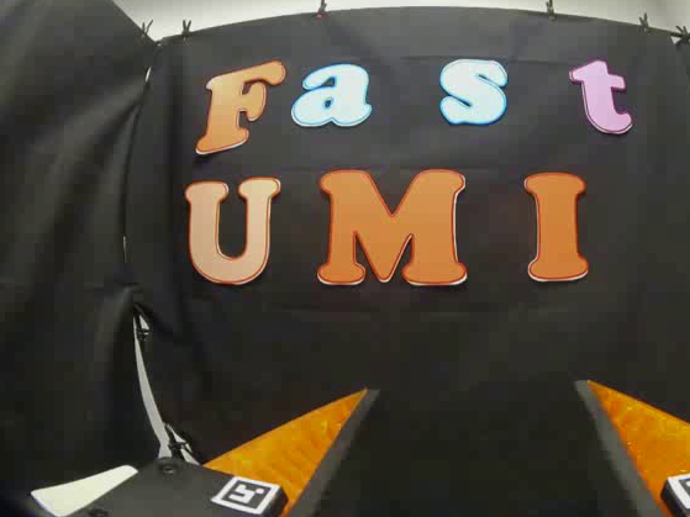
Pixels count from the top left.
**Give a pixel on a black cloth wall, and its distance along the optical axis in inches.**
(469, 362), 40in

